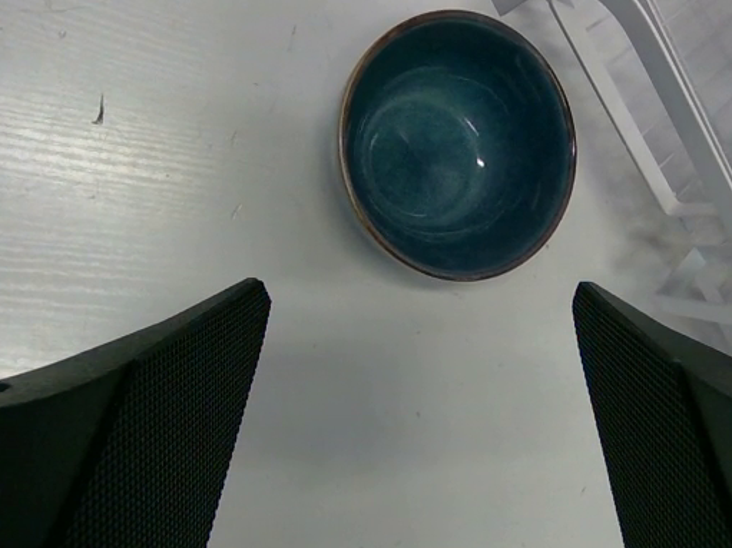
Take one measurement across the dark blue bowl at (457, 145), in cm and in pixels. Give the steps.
Real size ≈ 13.6 cm
Edge pixels: (424, 15), (489, 276)
Size in pixels = √((489 - 424)² + (276 - 15)²) = 269 px
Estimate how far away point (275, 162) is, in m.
0.308
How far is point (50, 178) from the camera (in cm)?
26.1
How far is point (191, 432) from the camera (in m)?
0.106
